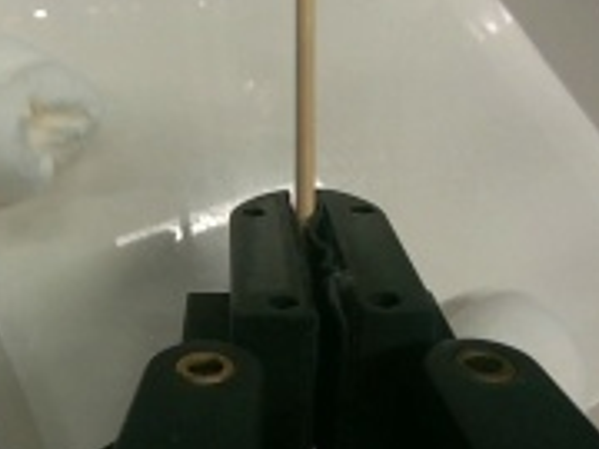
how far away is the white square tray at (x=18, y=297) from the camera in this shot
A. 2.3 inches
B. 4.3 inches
B
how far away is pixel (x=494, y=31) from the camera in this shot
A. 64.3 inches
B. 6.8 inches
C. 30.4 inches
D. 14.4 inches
B
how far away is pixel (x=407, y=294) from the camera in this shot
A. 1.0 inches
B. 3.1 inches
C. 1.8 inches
B
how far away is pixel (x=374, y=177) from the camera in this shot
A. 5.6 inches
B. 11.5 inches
A
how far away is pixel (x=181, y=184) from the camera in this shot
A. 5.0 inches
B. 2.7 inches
A
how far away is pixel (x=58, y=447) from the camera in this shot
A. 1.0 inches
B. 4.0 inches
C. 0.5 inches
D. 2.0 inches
B
